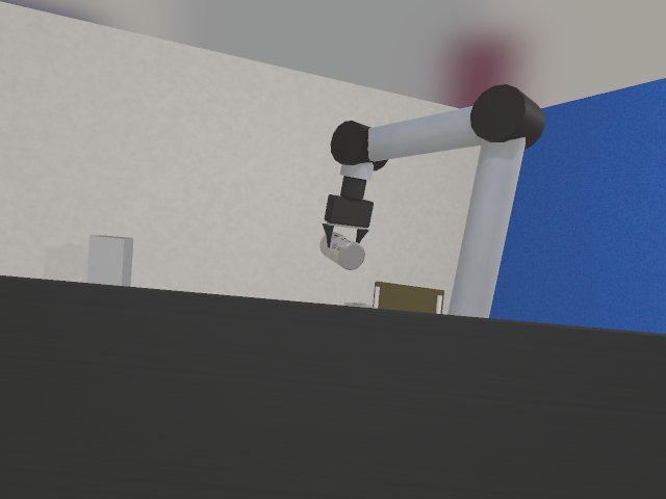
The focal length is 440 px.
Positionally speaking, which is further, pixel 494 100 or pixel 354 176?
pixel 354 176

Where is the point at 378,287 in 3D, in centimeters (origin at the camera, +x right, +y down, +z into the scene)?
(27.8, 23.4, 269.5)

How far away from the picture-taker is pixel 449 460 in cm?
59.3

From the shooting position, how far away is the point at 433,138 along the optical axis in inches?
33.29

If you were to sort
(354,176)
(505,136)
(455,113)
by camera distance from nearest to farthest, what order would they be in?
(505,136) → (455,113) → (354,176)

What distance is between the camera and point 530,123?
2.437ft

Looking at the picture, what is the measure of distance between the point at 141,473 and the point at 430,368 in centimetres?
41.5

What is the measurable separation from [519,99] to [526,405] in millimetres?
478

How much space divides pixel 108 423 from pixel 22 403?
0.118m

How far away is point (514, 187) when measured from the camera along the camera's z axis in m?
0.774

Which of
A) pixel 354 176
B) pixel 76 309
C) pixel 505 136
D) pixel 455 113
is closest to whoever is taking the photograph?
pixel 76 309

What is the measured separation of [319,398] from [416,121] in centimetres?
56.9

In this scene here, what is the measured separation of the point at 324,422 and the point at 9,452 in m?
0.425

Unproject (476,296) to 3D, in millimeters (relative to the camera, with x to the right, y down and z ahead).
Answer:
(257, 85, 788)

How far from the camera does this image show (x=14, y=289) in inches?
22.71

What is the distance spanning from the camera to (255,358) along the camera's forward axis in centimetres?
58.3

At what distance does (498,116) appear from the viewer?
74.3 centimetres

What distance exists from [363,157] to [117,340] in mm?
605

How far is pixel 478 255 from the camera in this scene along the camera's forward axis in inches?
30.76

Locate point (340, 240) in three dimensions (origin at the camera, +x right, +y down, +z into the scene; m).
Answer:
(0.018, -0.020, 1.009)

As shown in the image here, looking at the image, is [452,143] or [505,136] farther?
[452,143]

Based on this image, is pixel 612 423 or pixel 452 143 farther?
pixel 452 143

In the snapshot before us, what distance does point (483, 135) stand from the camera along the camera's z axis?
2.496ft
